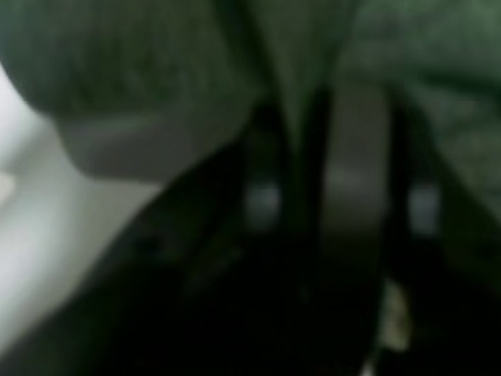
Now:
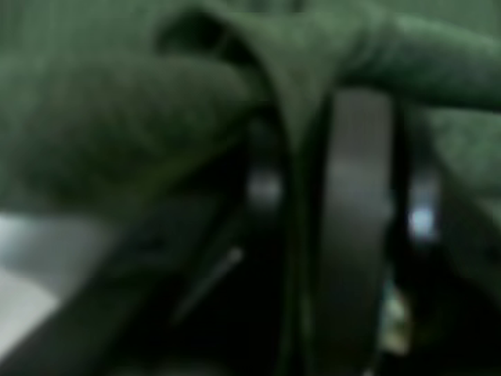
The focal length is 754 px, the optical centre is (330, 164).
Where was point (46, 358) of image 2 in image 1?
on the gripper
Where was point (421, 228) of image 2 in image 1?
on the gripper
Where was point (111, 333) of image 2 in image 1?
on the gripper
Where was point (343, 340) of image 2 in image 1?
on the gripper
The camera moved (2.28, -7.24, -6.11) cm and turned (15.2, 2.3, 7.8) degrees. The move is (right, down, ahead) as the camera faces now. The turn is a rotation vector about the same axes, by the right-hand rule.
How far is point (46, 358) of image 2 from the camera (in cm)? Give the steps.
Same point in image 1: it moves with the camera, so can't triangulate
Depth: about 7.0 cm
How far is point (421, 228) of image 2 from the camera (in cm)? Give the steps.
Same point in image 1: it moves with the camera, so can't triangulate
Depth: about 9.1 cm
